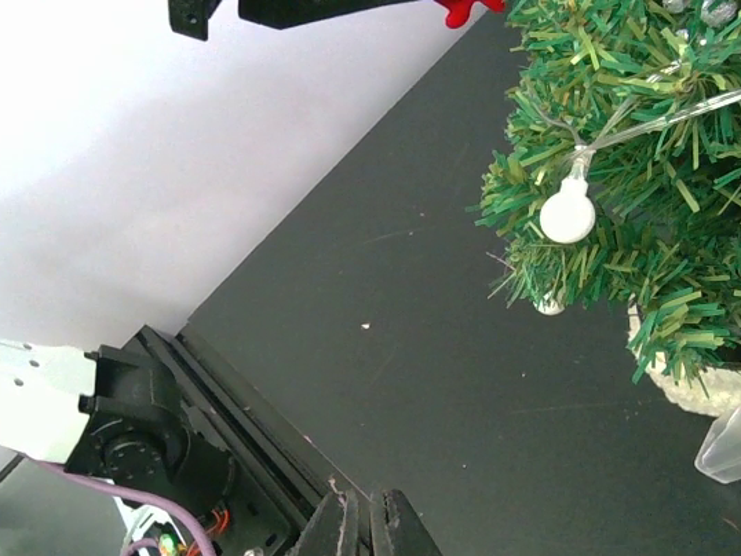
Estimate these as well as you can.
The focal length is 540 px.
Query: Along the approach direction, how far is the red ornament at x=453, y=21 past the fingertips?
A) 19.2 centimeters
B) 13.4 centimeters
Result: A
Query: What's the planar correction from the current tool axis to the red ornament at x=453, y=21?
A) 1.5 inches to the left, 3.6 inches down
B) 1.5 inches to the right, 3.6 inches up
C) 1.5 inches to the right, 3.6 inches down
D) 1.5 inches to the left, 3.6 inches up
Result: B
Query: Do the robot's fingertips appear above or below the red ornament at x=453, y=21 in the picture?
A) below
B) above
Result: A
